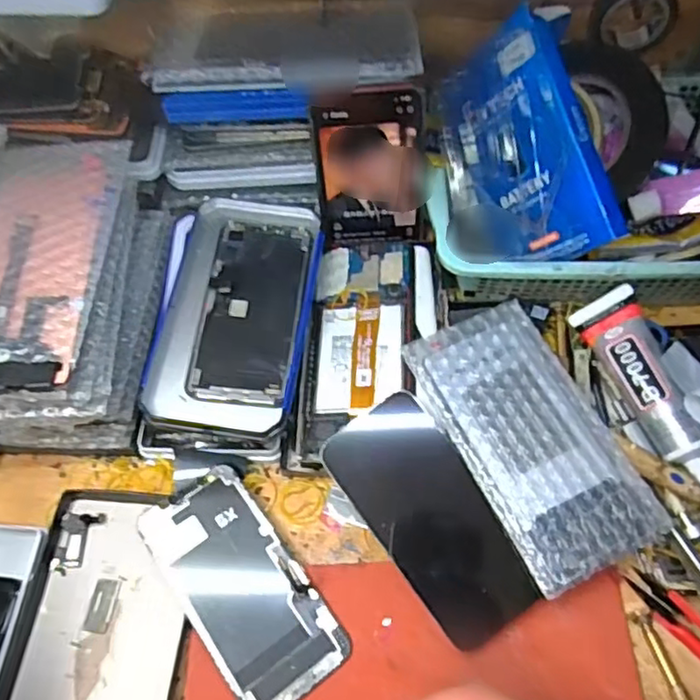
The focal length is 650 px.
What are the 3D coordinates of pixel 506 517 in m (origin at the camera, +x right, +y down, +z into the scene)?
(0.090, 0.097, 0.373)

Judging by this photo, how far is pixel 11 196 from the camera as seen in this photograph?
40.5cm

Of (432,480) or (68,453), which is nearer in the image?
(432,480)

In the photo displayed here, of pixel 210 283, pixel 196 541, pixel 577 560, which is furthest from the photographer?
pixel 210 283

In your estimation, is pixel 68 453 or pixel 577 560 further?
pixel 68 453

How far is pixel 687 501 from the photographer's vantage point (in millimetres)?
392

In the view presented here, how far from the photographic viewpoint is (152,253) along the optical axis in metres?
0.465

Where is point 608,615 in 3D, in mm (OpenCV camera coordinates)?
(152, 156, 380)

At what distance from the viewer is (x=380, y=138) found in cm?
43.0

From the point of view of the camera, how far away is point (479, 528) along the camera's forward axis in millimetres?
382

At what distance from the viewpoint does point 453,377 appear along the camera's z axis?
0.413 meters

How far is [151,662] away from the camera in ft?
1.231

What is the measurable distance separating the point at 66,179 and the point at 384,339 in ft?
0.753

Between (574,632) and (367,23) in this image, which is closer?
(574,632)

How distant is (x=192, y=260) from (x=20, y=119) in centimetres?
14.5

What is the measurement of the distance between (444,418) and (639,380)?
0.428 ft

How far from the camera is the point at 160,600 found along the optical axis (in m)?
0.389

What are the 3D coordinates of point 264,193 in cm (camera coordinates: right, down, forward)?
(-6.6, -12.1, 50.0)

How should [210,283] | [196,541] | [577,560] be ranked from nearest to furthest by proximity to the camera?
[577,560]
[196,541]
[210,283]

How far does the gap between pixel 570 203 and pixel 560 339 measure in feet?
0.329

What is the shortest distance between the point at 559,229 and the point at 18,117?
1.200 feet

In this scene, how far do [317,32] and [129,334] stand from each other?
0.237 m

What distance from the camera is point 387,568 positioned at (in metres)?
0.401
